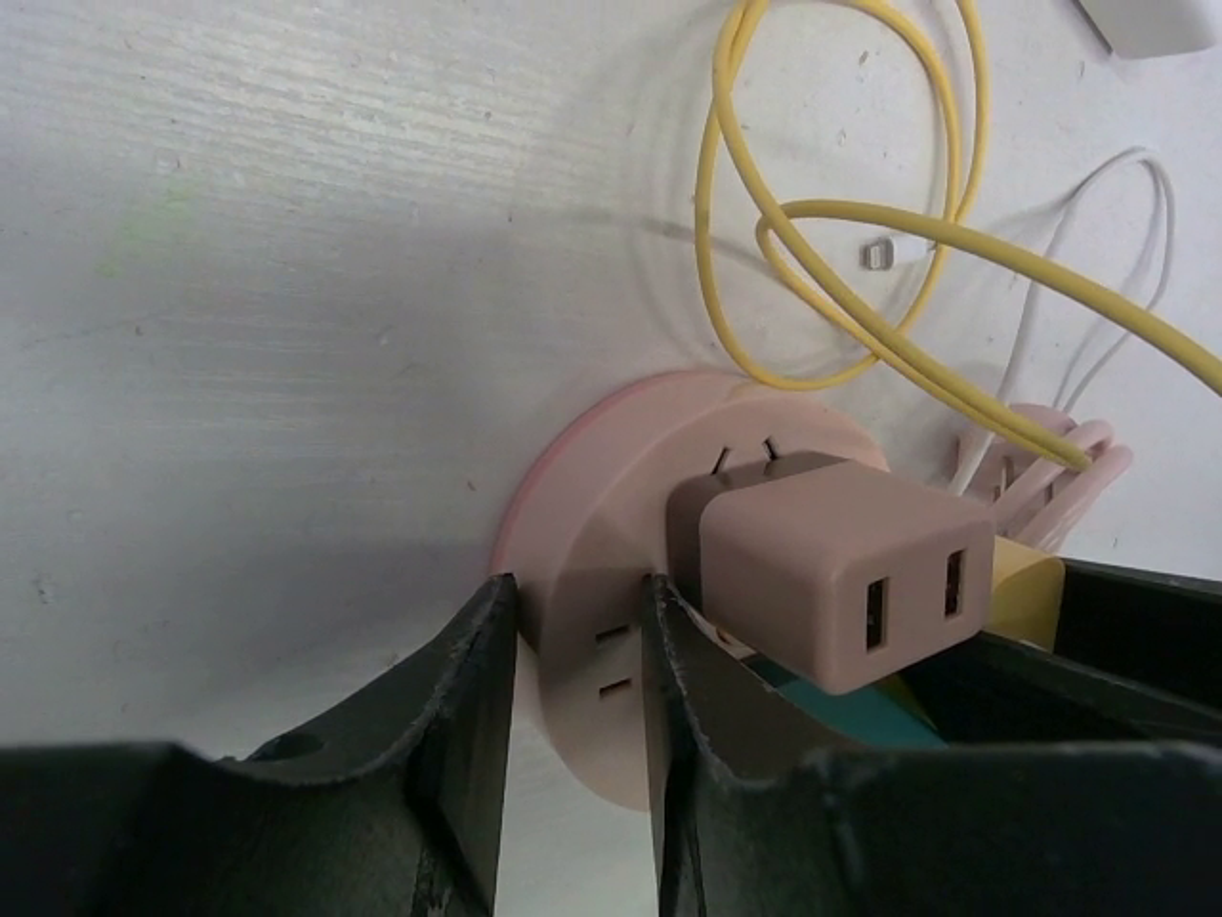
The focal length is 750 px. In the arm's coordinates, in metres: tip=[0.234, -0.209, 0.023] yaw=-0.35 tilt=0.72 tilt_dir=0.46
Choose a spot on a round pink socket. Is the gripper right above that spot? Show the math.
Round pink socket: pixel (583, 530)
Spot straight below the gripper: (582, 587)
Offset right in the picture ~ -0.002 m
Offset up in the picture ~ 0.015 m
Picture right, in the arm's axes = (cos(yaw), sin(yaw)) = (cos(-0.35), sin(-0.35)) = (0.939, -0.343)
Picture up, in the arm's axes = (-sin(yaw), cos(yaw)) = (0.343, 0.939)
Move = offset right * picture right + offset up * picture up = -0.002 * (0.939, -0.343) + 0.015 * (0.343, 0.939) = (0.003, 0.015) m
Goal = tip + move = (0.234, -0.209) + (0.003, 0.015) = (0.237, -0.194) m
Distance to move = sqrt(0.003**2 + 0.015**2) = 0.015 m
Lined up (within 0.02 m)? 0.015 < 0.02, so yes
